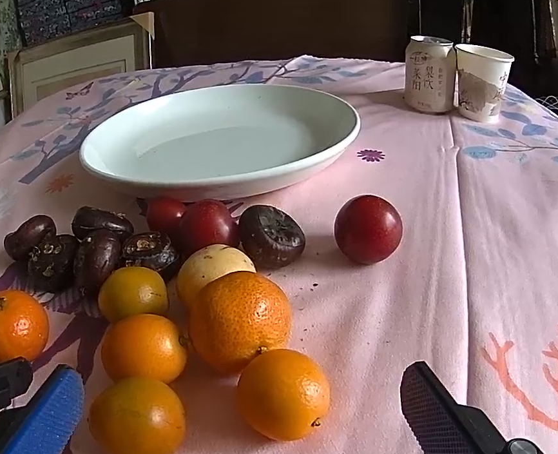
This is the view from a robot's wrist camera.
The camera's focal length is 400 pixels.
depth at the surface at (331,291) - 0.22 meters.
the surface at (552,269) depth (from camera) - 0.22 meters.
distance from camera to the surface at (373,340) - 0.19 meters.
